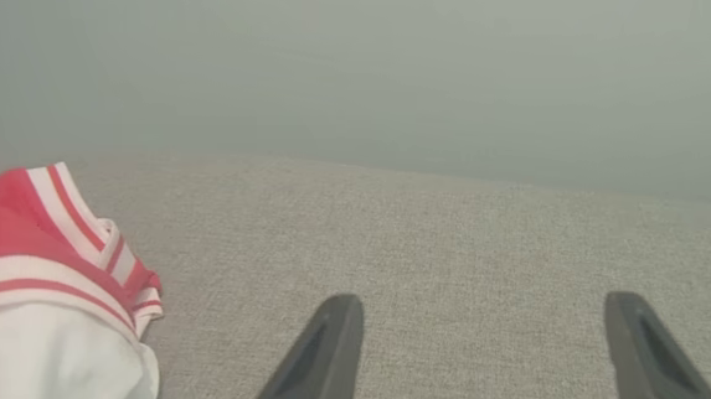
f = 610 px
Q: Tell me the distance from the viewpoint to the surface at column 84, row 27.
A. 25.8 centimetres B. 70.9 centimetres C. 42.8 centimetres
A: B
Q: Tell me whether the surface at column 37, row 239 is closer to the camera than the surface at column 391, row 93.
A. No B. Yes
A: B
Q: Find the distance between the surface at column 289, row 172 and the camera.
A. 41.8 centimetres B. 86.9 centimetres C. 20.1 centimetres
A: A
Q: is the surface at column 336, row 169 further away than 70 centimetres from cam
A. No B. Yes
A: A
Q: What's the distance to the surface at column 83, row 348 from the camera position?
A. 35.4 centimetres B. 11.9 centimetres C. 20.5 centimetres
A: C
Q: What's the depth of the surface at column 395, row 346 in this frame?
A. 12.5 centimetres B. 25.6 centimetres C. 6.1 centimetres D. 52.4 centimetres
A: B
